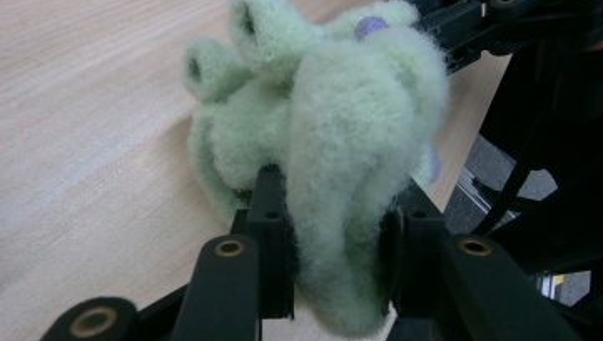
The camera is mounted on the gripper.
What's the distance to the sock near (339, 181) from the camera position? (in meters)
0.068 m
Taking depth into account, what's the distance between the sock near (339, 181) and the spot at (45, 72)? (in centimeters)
10.3 cm
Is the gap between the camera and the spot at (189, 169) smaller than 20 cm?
Yes
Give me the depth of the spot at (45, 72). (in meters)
0.112 m
